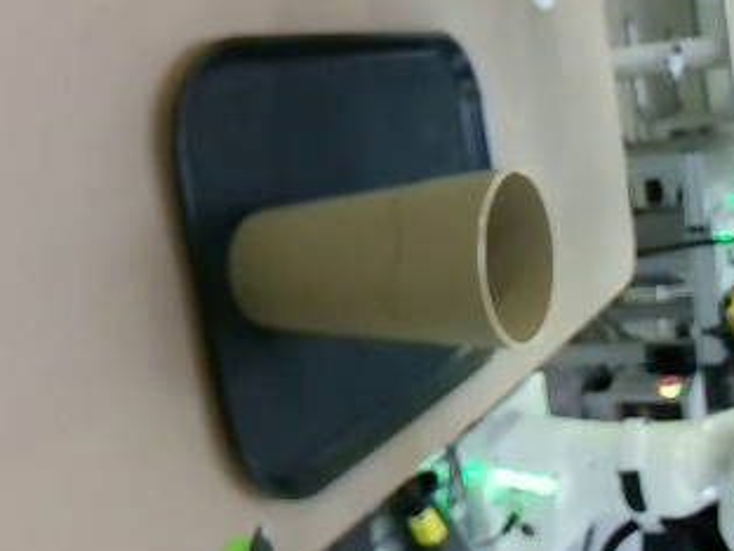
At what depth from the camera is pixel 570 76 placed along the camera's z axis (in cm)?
89.3

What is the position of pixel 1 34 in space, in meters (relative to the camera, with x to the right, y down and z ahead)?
(-0.162, -0.102, 0.344)

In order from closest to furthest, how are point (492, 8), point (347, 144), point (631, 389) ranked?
point (347, 144), point (492, 8), point (631, 389)

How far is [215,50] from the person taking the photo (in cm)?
43.9

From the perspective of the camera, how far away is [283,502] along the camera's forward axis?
49.1cm

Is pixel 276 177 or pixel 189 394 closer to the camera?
pixel 189 394

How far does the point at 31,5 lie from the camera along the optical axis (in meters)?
0.356

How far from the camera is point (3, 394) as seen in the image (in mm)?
346

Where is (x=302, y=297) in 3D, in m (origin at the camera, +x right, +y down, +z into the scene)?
(-0.032, 0.011, 0.428)

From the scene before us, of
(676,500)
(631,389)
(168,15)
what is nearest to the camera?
(168,15)

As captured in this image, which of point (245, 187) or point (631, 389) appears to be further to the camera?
point (631, 389)

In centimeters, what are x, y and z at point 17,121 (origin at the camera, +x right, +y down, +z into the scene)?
(-15.5, -6.5, 35.4)

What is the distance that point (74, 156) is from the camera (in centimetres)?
38.0

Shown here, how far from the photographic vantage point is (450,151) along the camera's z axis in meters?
0.665

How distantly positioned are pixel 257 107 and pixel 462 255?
18.0cm

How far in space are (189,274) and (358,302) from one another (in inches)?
3.74

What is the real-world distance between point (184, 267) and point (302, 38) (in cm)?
15.8

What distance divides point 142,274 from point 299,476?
160 mm

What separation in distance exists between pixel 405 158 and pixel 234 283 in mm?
203

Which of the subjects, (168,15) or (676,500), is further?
(676,500)

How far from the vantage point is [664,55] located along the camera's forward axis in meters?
2.068

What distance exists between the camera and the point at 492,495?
0.967 meters

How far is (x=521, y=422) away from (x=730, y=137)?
1.657 meters
